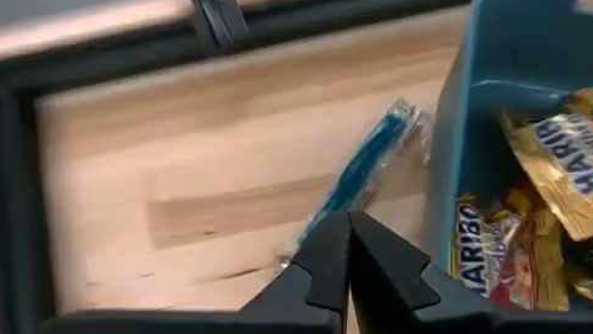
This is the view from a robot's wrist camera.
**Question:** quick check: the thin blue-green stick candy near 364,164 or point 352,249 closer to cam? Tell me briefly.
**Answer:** That's point 352,249.

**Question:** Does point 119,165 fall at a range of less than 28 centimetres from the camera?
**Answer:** Yep

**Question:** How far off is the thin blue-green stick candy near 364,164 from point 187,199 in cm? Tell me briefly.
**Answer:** About 9.6 centimetres.

